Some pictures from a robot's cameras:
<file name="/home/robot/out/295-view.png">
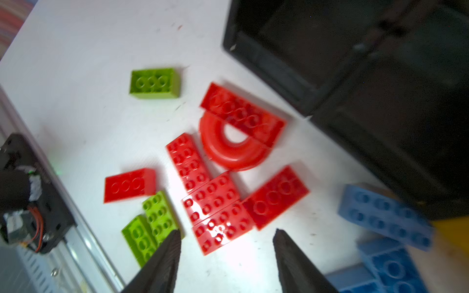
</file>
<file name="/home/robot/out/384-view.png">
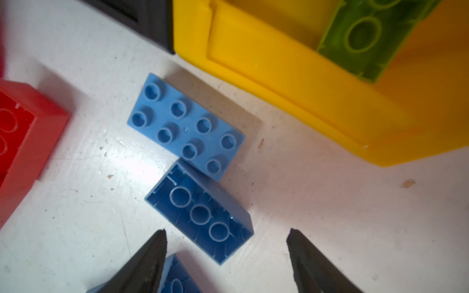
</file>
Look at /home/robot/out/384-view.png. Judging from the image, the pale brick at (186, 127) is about 6 centimetres long.
